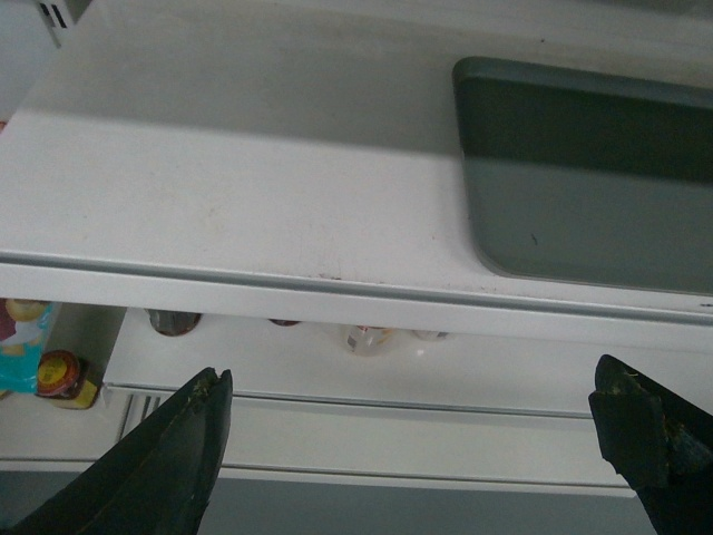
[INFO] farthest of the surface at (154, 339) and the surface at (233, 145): The surface at (154, 339).
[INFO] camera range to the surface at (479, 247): 33.3 cm.
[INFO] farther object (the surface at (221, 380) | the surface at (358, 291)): The surface at (358, 291).
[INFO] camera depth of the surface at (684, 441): 7.5 cm.
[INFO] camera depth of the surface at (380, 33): 48.8 cm.
